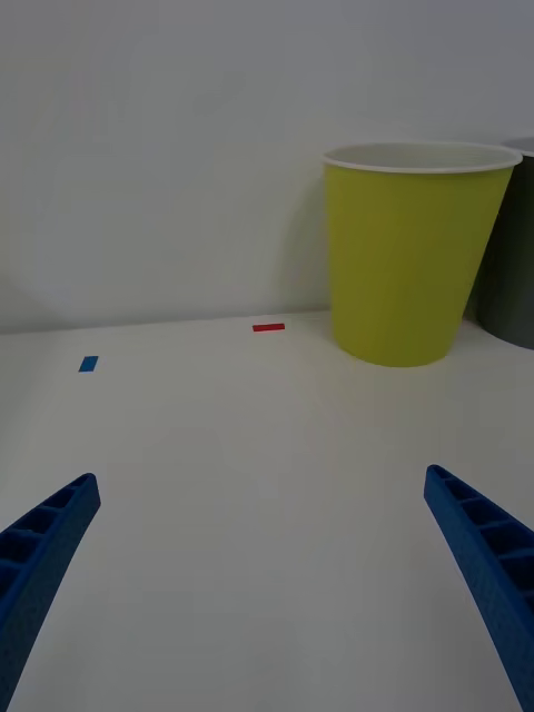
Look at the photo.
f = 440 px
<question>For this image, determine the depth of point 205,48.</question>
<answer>48.2 centimetres</answer>
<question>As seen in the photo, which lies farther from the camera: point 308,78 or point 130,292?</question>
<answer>point 130,292</answer>
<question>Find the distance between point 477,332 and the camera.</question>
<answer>60.5 centimetres</answer>
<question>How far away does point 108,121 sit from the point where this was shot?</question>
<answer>51.0 centimetres</answer>
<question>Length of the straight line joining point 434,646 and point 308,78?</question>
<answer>56.1 centimetres</answer>
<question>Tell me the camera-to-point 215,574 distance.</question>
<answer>30.6 centimetres</answer>
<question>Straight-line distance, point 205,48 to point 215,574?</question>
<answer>52.8 centimetres</answer>
